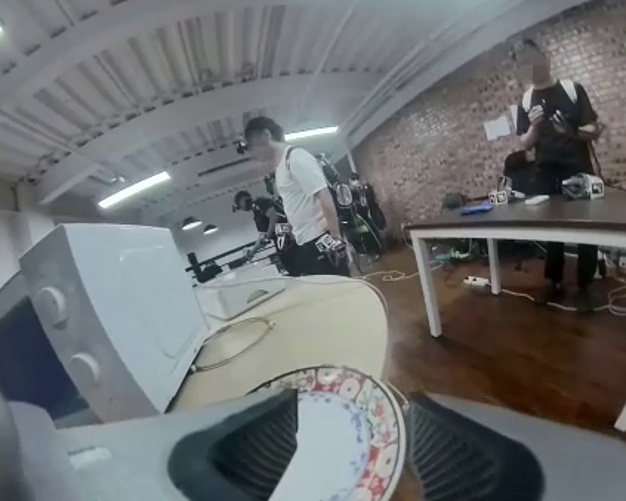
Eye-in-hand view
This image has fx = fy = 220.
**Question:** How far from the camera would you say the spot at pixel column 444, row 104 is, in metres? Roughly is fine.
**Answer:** 2.3 metres

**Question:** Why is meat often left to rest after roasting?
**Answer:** Resting lets the juices settle back into the meat so it stays moist when it is cut.

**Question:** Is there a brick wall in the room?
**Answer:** Yes, there is a brick wall in the background.

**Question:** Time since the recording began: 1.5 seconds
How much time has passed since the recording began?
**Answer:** 1.5 seconds have passed since the recording began.

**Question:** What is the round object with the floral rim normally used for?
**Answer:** It is a plate, normally used for serving or holding food.

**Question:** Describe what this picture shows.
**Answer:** A gripper is at a patterned plate near a pale table with a white appliance, while several people stand and work in a room with a wooden floor.

